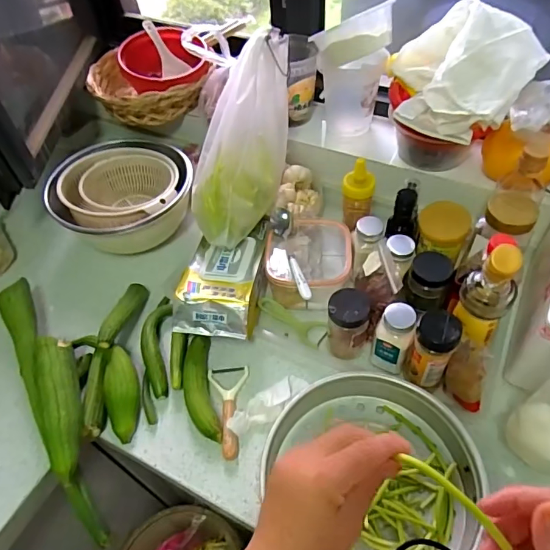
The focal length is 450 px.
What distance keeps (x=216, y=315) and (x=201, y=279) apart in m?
0.068

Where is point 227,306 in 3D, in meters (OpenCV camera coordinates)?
(-0.069, 0.046, 0.650)

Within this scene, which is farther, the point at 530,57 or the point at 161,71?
the point at 161,71

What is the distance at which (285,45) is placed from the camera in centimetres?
70.7

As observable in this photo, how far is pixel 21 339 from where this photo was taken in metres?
0.699

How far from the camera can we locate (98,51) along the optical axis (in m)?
1.056

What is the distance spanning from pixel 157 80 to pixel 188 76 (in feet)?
0.218

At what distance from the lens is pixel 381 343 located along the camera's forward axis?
632 mm

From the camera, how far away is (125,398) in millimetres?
642

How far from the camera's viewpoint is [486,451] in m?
0.608

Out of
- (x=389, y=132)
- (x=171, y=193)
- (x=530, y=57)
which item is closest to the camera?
(x=530, y=57)

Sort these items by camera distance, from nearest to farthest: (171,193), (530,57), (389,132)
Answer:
(530,57), (171,193), (389,132)

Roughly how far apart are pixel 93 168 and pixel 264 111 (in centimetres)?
36.1

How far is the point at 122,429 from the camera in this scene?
0.626m

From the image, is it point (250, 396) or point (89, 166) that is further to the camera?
point (89, 166)

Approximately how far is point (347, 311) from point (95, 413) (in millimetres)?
383

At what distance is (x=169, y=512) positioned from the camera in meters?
1.038

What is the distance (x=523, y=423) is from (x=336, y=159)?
0.558 meters

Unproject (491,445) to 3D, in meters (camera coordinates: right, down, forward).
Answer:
(0.292, 0.229, 0.607)

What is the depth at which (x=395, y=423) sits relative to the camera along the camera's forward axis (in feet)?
2.043

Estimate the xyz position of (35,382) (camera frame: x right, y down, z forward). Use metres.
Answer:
(-0.344, 0.154, 0.649)

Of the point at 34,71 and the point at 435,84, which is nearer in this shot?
the point at 435,84

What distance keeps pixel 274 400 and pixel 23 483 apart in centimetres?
35.6
